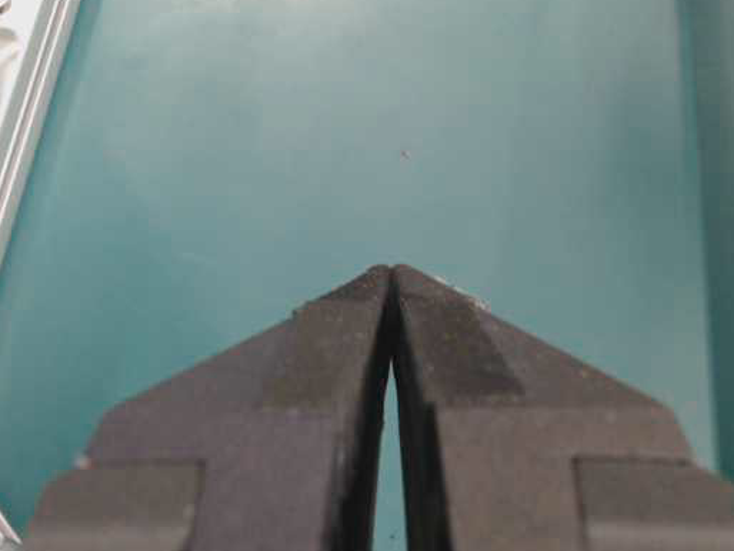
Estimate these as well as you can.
**Identify the one closer to the camera: the spot at (x=26, y=364) or the spot at (x=257, y=430).**
The spot at (x=257, y=430).

**Which is farther away in this picture, the spot at (x=157, y=411) or the spot at (x=199, y=294)?**
The spot at (x=199, y=294).

**Estimate the camera's range to the spot at (x=364, y=246).**
Approx. 0.284 metres.

**Where along the depth axis is the spot at (x=9, y=357), counting from the camera?**
Approx. 0.263 metres.

